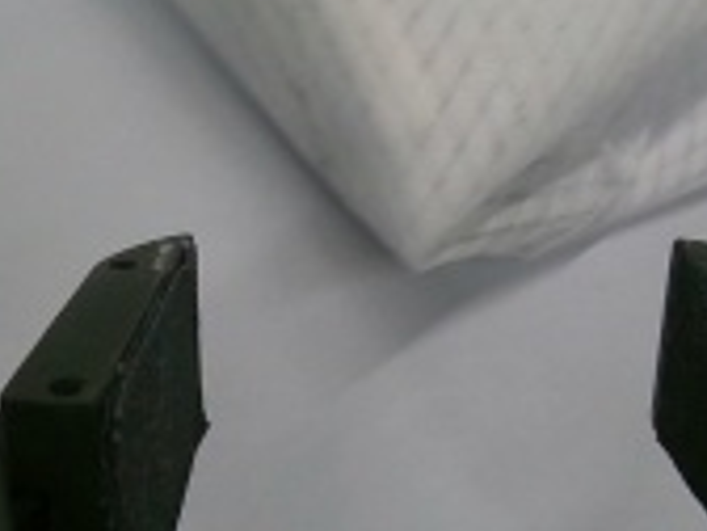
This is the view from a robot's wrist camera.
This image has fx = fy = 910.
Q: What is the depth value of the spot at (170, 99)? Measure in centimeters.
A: Around 18.5 centimeters.
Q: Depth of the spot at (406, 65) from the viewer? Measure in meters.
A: Looks like 0.153 meters.
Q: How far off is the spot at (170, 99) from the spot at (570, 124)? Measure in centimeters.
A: roughly 7.9 centimeters
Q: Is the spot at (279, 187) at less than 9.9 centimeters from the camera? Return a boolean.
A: False
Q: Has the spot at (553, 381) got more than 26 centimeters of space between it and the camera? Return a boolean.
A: False
